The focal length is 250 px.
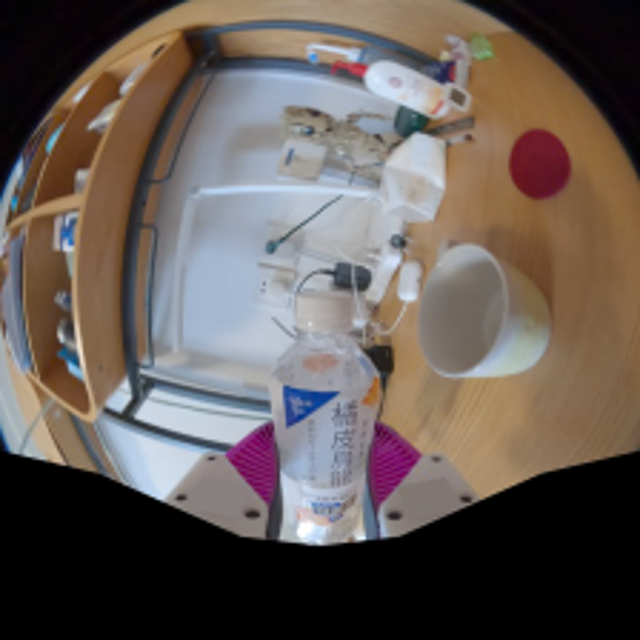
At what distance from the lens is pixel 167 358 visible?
1.801 feet

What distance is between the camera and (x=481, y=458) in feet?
0.55

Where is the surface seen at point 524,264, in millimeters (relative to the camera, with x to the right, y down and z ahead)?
(179, -48, 160)

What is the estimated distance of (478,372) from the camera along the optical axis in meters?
0.12

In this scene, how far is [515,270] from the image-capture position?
12.4cm

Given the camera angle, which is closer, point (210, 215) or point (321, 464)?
point (321, 464)

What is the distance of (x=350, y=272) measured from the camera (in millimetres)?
427

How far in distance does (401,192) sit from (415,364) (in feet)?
0.76

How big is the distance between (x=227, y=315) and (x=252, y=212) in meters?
0.23

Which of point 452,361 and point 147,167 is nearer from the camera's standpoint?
point 452,361

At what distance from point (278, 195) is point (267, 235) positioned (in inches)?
3.51

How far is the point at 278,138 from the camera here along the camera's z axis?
432 millimetres

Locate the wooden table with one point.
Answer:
(558, 387)

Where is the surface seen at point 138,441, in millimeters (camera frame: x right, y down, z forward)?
(-671, 450, 634)

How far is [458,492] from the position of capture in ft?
0.20

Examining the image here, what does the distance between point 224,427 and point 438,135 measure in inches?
33.03

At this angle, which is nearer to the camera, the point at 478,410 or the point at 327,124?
the point at 478,410

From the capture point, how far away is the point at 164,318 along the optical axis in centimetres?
51.7
